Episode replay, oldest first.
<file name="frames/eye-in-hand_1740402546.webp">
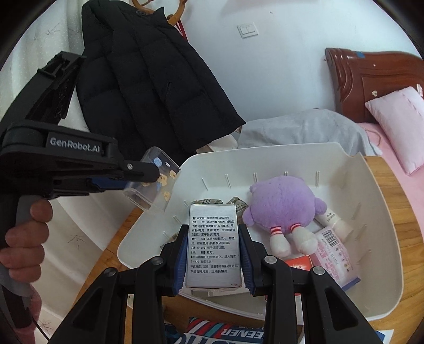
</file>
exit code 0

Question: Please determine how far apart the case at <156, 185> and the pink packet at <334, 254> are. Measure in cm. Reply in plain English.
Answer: Best guess: 21.1 centimeters.

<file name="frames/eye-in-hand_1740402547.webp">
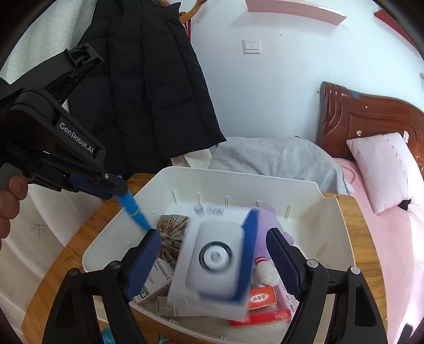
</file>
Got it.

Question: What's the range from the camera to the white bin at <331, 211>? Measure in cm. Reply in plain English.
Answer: Maybe 20.3 centimeters.

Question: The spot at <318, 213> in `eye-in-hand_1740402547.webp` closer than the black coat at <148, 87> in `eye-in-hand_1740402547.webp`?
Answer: Yes.

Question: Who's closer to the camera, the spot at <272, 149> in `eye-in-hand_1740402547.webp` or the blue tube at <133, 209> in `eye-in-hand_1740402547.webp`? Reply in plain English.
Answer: Closer: the blue tube at <133, 209> in `eye-in-hand_1740402547.webp`

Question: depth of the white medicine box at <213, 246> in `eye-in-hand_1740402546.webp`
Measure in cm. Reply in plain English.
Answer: Depth: 9.7 centimeters.

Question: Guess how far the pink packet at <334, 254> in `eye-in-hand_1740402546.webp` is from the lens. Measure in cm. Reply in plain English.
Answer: That's 13.9 centimeters.

